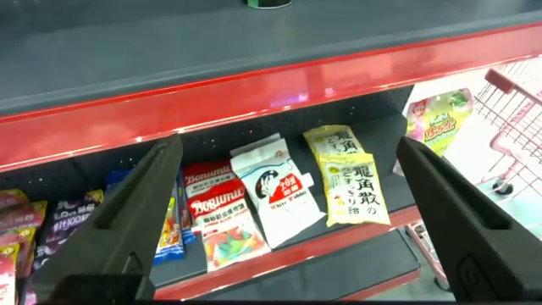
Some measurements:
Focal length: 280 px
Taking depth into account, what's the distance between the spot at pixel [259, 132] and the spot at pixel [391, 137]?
35.8 cm
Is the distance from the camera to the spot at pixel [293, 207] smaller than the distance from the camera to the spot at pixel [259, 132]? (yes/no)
yes
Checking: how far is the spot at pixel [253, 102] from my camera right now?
24.3 cm
